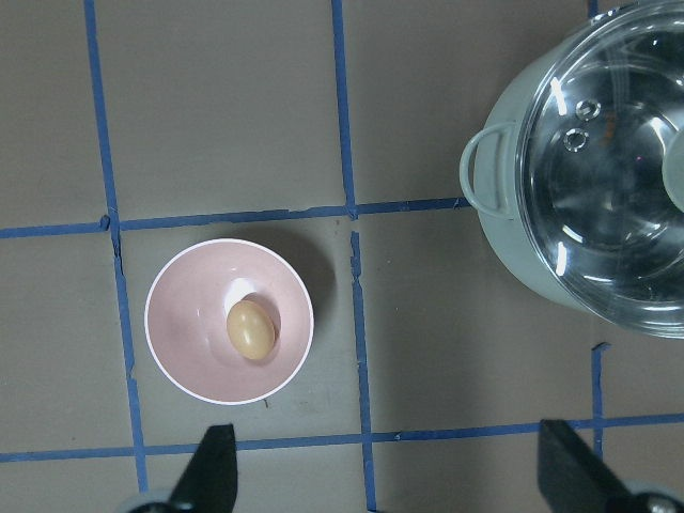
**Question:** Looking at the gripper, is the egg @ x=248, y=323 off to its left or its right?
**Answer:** left

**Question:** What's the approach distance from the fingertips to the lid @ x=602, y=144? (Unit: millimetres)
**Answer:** 283 mm

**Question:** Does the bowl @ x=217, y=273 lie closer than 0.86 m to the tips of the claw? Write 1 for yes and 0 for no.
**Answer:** 1

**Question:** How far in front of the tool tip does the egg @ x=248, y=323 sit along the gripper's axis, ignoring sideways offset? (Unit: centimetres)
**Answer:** 30.7 cm

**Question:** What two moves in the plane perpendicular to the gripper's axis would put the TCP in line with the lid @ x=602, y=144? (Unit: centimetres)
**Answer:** right: 21.2 cm, up: 12.7 cm

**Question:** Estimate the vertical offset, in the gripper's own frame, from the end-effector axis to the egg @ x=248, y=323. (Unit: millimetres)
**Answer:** down: 37 mm

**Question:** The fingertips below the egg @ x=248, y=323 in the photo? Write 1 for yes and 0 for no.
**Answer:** 1

